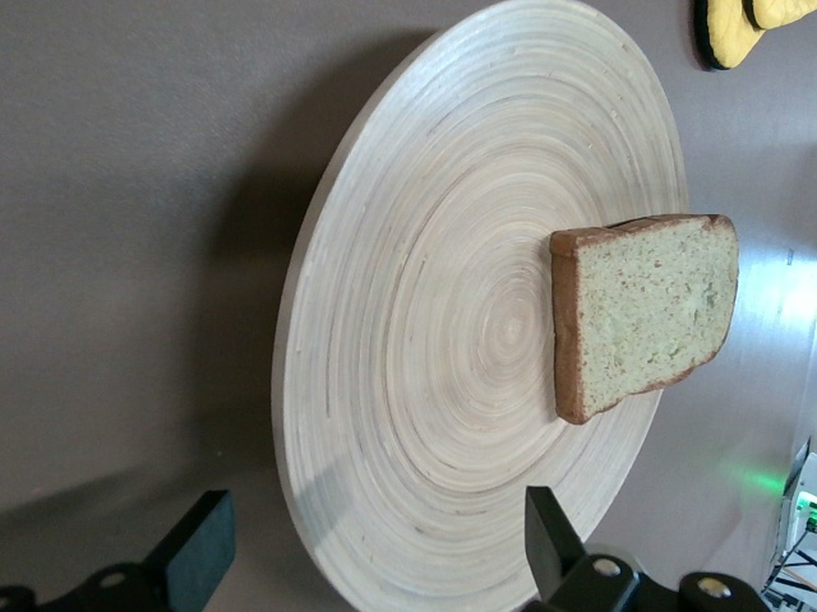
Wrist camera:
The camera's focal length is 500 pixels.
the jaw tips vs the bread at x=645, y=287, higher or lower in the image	Lower
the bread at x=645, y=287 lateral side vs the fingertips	Right
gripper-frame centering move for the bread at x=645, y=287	Right: 0.149 meters, then up: 0.065 meters
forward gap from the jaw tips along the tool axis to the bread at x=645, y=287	0.135 meters
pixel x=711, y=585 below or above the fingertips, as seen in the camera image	Below
